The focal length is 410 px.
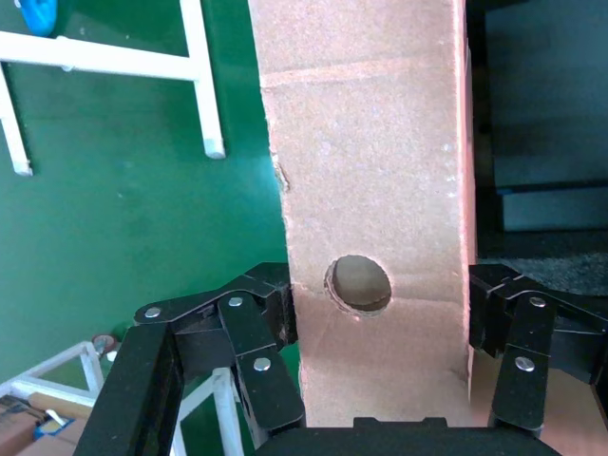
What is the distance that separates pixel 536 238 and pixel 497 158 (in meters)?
0.100

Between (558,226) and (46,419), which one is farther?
(46,419)

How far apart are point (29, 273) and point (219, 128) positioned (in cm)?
137.4

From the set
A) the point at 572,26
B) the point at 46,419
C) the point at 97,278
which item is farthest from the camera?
the point at 97,278

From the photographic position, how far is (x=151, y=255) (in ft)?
5.431

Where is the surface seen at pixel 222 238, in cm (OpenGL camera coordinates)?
(-27.6, -3.8, -146.5)

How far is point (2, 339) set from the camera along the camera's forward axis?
241.3 centimetres

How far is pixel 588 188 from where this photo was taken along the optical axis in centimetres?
37.5

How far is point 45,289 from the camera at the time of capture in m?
2.067

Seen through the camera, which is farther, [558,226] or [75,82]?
[75,82]

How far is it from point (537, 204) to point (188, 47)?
1.205 metres

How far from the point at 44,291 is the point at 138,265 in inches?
27.51

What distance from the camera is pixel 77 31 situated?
148.0cm

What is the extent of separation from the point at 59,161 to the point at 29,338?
111.3cm

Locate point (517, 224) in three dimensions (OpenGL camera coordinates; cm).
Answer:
(22.2, 0.4, -41.0)

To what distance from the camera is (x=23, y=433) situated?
1.266 m

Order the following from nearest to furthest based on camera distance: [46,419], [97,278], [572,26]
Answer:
[572,26]
[46,419]
[97,278]

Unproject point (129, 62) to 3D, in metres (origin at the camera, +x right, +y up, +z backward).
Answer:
(-0.443, 0.425, -1.107)

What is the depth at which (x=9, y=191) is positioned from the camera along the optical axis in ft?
6.366

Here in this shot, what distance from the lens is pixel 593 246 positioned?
0.340m

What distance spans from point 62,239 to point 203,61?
42.82 inches

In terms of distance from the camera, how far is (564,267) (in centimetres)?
33.4
